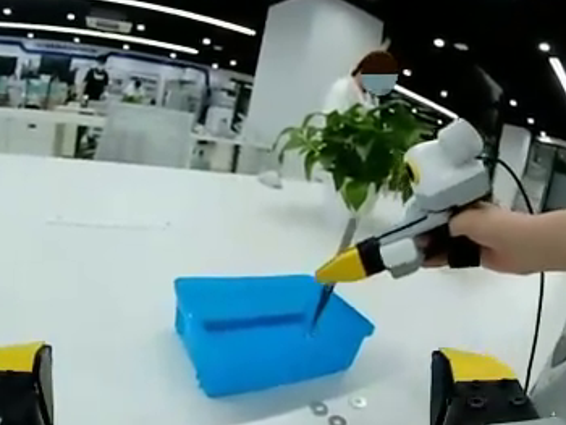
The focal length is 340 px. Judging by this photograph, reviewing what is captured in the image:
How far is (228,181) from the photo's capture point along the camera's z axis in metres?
1.12

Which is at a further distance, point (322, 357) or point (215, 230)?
point (215, 230)

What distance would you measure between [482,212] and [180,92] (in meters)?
5.11

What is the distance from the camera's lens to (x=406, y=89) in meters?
4.50

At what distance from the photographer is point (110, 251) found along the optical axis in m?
0.45

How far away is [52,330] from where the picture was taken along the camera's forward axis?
25.4 cm

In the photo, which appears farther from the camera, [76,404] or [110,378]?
[110,378]

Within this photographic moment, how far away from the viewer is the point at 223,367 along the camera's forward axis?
0.778 ft

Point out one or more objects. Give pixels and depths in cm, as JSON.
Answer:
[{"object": "potted plant", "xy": [356, 146], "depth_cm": 74.1}]

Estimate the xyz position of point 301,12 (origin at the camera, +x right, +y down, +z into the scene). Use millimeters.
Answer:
(240, -2038, 3068)

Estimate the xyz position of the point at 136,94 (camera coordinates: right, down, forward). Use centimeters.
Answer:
(-213.9, -173.5, 449.0)

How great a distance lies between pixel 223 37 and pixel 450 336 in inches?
202.87

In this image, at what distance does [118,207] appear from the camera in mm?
625

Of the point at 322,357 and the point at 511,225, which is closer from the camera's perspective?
the point at 511,225

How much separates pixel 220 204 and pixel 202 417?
636 millimetres

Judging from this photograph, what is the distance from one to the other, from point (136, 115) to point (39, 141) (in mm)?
1113

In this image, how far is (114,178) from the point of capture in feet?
2.72

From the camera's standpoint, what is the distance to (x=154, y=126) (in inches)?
61.67
